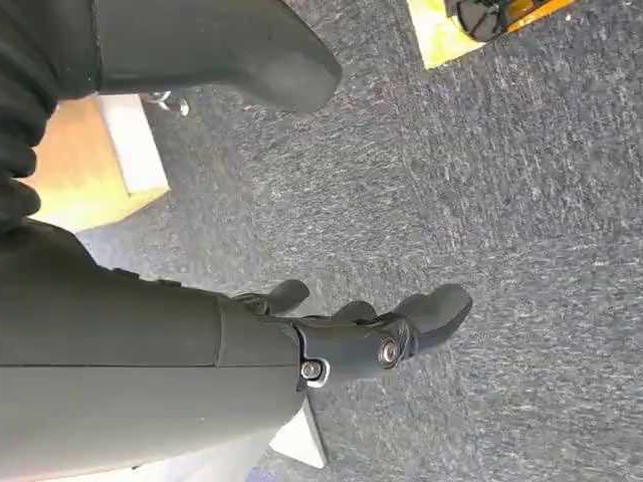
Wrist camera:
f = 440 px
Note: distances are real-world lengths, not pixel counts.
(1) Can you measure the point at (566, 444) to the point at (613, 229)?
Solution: 40.4 cm
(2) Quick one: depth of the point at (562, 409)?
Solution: 72.6 cm
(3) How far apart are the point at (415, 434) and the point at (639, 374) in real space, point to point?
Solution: 51.5 cm
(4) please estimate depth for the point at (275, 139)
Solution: 103.8 cm
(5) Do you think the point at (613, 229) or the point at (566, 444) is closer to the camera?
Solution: the point at (613, 229)
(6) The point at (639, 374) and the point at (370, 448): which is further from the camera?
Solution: the point at (370, 448)
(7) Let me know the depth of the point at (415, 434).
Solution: 99.0 cm
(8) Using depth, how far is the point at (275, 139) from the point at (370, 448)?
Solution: 82.0 cm
